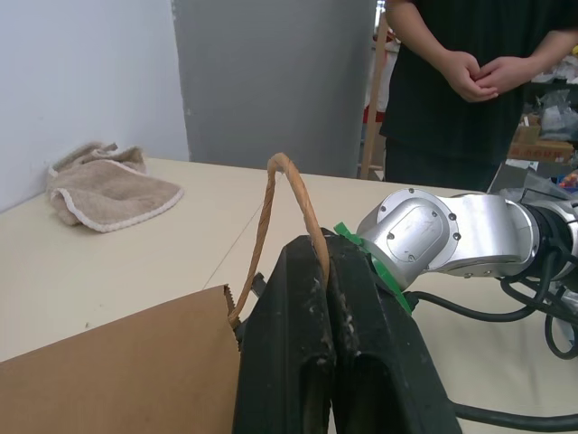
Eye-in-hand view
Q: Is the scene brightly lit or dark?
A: It is fairly bright, with soft, even indoor light.
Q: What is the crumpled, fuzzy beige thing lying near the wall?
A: A cloth or towel
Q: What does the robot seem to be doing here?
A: It seems to be handling a brown paper bag by its twisted handle.
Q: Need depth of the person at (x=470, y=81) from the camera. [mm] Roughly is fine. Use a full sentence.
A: The person at (x=470, y=81) appears at a camera distance of 770 mm.
